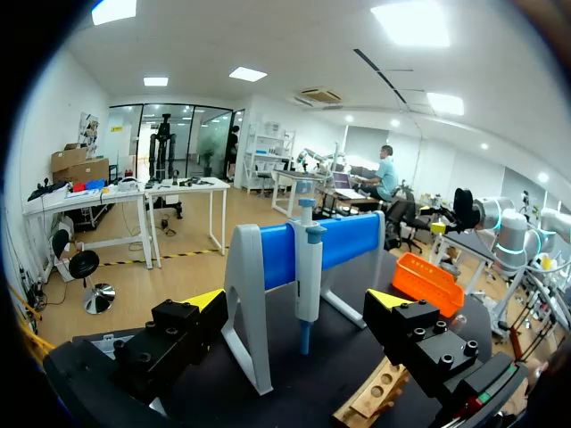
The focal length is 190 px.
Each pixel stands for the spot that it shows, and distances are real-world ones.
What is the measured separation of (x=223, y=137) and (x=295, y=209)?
3.396 meters

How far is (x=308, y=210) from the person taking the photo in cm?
19.7

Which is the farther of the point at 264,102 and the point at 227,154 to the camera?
the point at 227,154

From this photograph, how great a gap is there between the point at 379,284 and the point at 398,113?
13.148 ft

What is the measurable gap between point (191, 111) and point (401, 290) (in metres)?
5.912

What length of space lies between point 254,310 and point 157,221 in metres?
2.831

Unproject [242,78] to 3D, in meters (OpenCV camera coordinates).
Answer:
(-1.091, -2.989, 2.966)

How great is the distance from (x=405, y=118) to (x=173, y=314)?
15.110ft

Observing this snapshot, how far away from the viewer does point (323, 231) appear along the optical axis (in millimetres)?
190

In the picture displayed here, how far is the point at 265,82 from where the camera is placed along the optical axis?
3.144m

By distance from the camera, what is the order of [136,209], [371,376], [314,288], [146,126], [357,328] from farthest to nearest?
[146,126] > [136,209] > [357,328] > [371,376] > [314,288]

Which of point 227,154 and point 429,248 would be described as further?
point 227,154

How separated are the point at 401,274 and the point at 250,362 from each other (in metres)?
0.521

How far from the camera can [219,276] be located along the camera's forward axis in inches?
61.83

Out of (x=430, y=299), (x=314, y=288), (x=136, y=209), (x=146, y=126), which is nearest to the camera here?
(x=314, y=288)

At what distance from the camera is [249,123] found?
410.4 centimetres

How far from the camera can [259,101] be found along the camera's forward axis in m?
3.986

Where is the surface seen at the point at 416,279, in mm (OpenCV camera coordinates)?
(389, 181, 501)

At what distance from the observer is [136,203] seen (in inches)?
102.50

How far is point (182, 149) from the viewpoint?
14.426 ft

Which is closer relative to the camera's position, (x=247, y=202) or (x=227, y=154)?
(x=247, y=202)

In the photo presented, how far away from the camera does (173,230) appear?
2121 millimetres

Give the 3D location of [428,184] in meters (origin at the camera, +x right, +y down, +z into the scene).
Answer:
(3.521, -1.033, 4.022)
